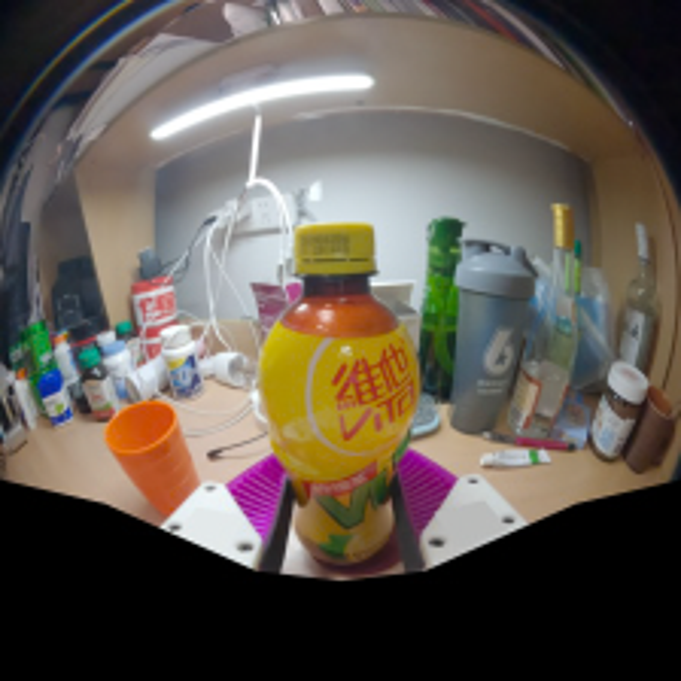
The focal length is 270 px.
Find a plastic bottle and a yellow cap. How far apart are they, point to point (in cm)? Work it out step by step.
Plastic bottle: pixel (338, 372), depth ≈ 7.7 cm
Yellow cap: pixel (326, 247), depth ≈ 7.9 cm
Offset across the image ≈ 3.8 cm
Depth offset = 7.9 − 7.7 = 0.2 cm
Straight-line distance = √(offset across the image² + depth offset²) = √(3.8² + 0.2²) = 3.8 cm
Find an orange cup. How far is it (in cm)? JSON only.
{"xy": [162, 472], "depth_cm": 14.7}
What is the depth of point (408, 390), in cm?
8.6
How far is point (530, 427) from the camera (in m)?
0.243
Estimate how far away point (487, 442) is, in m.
0.267
